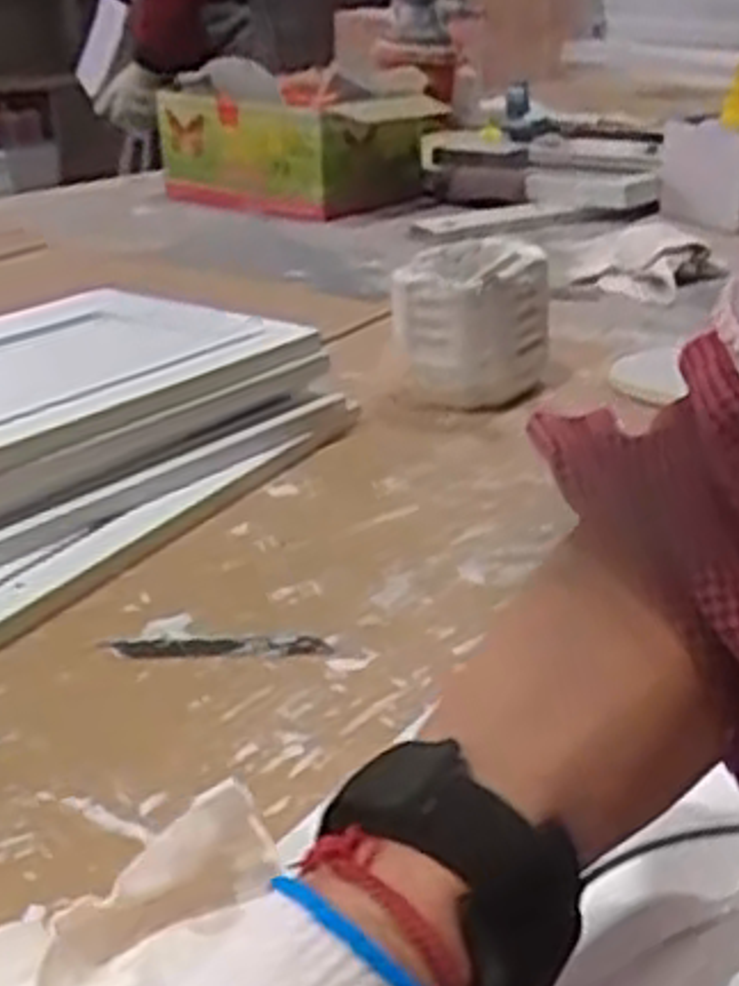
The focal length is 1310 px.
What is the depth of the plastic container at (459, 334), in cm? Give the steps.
Endpoints: (469, 238), (469, 411)
Real span ≈ 11.4 cm
Span in the image = 411 − 238 = 173 px
Depth = focal length × real span / span in the image = 1310 × 11.4 / 173 = 86.3 cm
